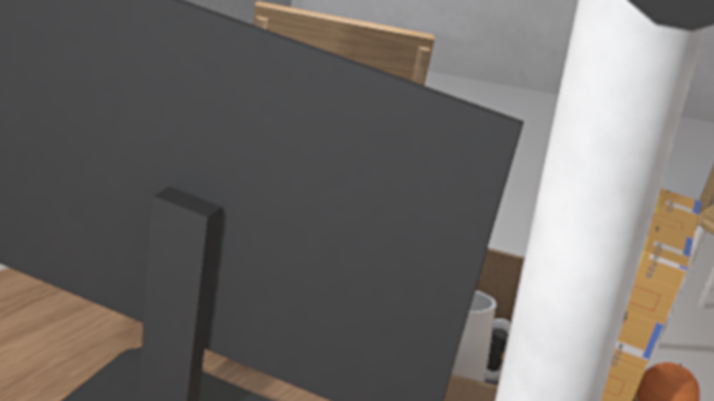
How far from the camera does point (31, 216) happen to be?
0.987m

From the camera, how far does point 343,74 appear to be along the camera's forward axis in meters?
0.786

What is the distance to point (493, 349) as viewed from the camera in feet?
3.591

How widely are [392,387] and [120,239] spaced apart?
300mm

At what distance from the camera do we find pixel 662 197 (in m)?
1.076

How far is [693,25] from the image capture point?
15.83 inches

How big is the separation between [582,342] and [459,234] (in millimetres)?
303

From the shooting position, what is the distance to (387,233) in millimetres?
824

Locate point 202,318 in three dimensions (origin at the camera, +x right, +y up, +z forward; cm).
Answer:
(-14.7, -11.3, 92.8)

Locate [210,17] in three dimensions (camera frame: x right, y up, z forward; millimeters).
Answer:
(-118, 150, 818)

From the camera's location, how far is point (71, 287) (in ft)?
3.291

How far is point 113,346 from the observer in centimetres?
112.6

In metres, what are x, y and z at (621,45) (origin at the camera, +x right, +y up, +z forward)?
(0.119, 0.070, 0.423)

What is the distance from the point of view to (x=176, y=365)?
94.9 centimetres
